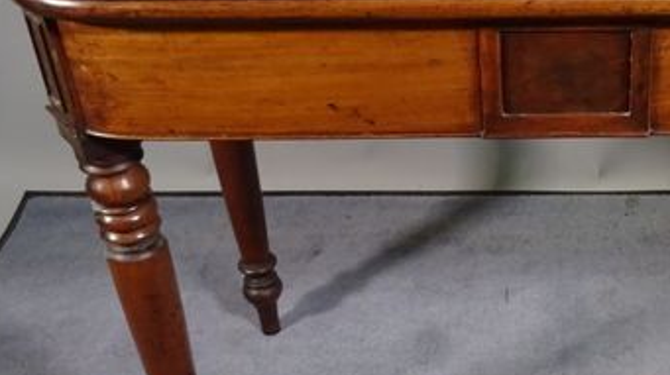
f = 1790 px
[request] How long would the central raised panel on apron near [564, 81] be if I held it up to a ruler?
[reply] 0.13m.
[request] What's the z-distance of the table apron near [661, 79] from the camera?
[reply] 1.48m.
[request] The central raised panel on apron near [564, 81] is how far from the camera?
[reply] 1.48m.
